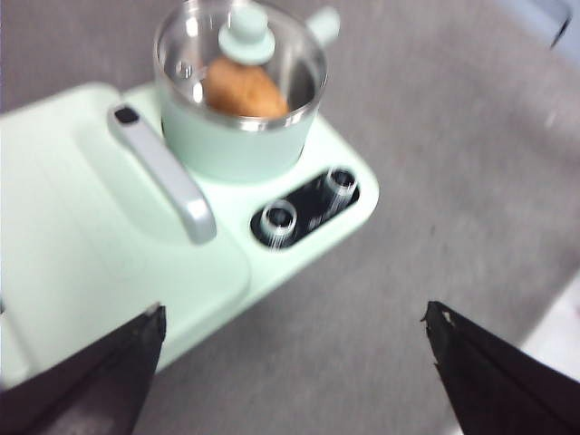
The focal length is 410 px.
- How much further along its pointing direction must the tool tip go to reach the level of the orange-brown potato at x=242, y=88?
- Approx. 28.4 cm.
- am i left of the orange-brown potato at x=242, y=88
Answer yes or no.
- No
